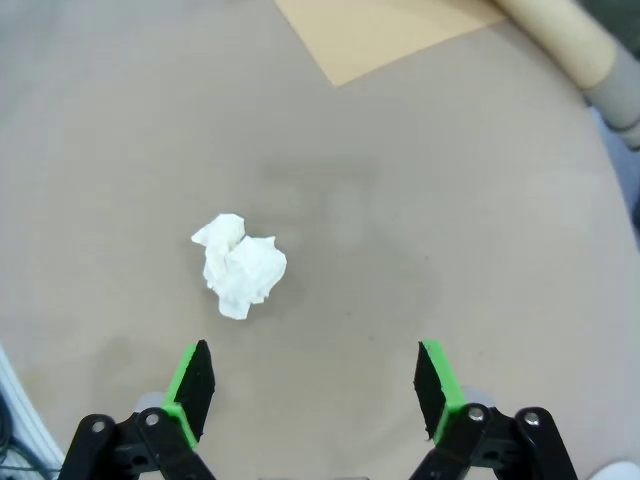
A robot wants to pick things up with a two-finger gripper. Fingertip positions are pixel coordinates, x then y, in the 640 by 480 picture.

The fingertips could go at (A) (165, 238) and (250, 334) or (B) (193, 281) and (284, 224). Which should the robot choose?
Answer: B

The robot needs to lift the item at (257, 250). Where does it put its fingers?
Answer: [[211, 203], [266, 317]]

